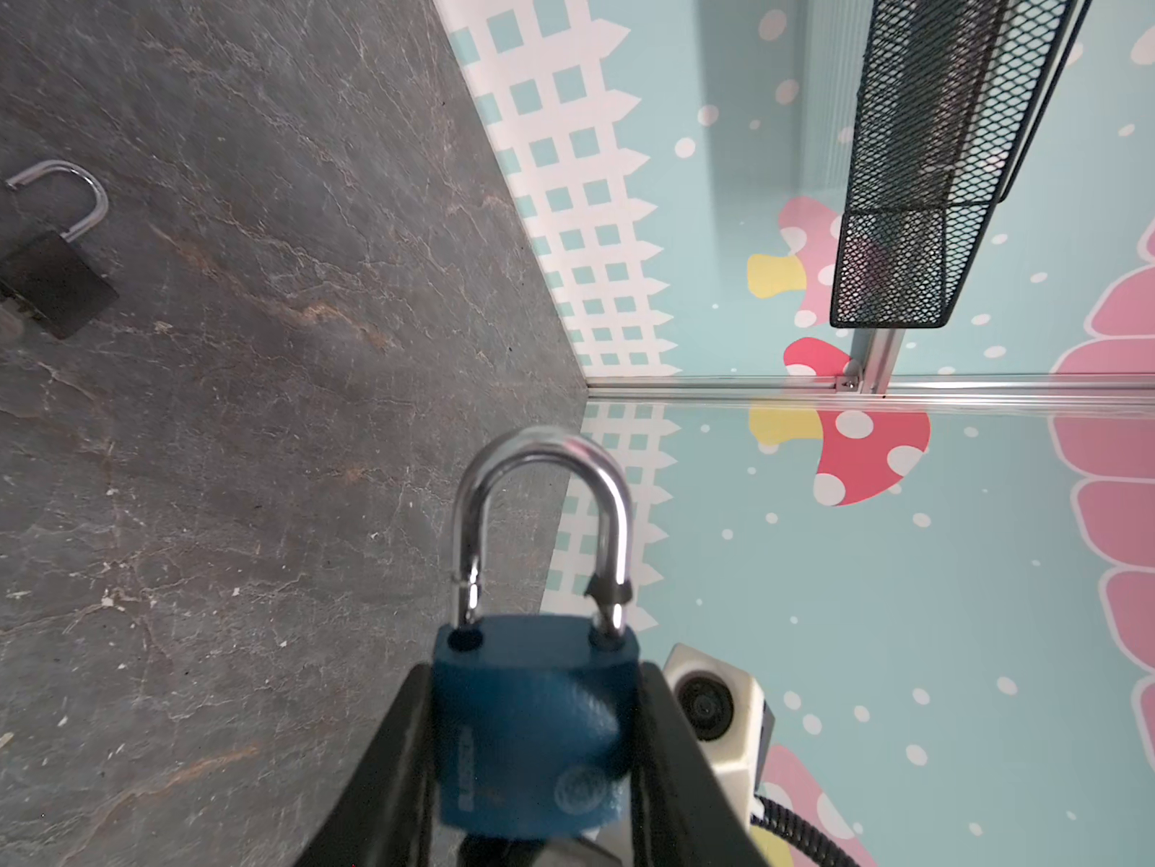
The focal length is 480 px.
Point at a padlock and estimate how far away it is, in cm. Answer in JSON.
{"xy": [533, 678], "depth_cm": 8.3}
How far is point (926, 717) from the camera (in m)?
0.53
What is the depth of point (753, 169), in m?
0.53
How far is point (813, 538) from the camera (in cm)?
66.2
